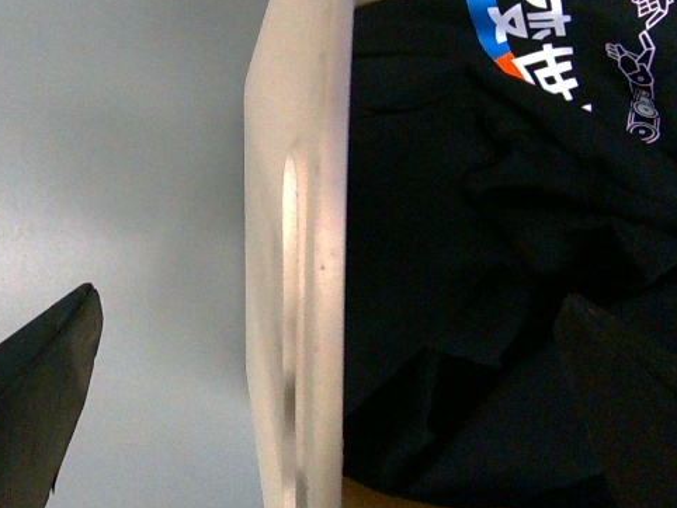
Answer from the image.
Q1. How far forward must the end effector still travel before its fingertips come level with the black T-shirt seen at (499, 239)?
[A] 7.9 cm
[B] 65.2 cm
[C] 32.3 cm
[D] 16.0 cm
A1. D

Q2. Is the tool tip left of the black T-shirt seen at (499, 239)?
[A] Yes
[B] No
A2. A

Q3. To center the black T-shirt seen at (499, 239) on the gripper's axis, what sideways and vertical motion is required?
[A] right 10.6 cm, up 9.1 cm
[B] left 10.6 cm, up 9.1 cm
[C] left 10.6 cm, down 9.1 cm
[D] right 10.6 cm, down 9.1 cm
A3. D

